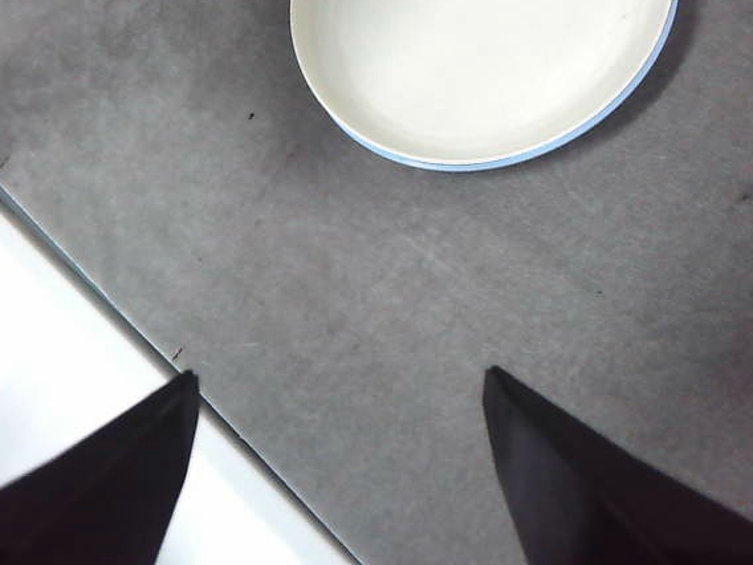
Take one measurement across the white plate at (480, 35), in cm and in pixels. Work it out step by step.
True size ≈ 19.4 cm
Edge pixels: (294, 50), (660, 50)
Size in the image = 660 − 294 = 366 px
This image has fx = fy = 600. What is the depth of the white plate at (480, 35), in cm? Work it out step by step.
Depth = focal length × true size / size in the image = 600 × 19.4 / 366 = 31.8 cm
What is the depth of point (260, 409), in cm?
33.5
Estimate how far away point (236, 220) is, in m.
0.371
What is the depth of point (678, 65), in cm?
30.6
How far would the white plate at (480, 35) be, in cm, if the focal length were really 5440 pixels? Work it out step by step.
Depth = focal length × true size / size in the image = 5440 × 19.4 / 366 = 288.3 cm
